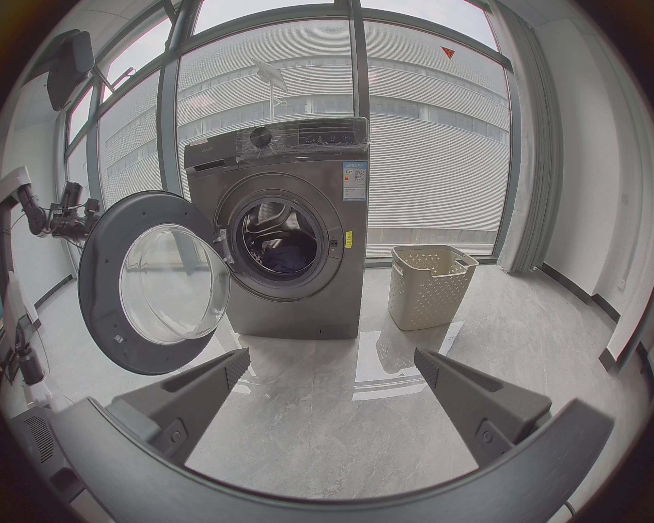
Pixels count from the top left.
From where the picture was taken, the point at (322,256) is about 582 mm away.
From where the picture was taken, the point at (252,206) is about 509 mm away.
From where the picture was taken, the point at (188,156) is about 427 mm away.
From where the picture was taken, the point at (316,342) is about 756 mm away.
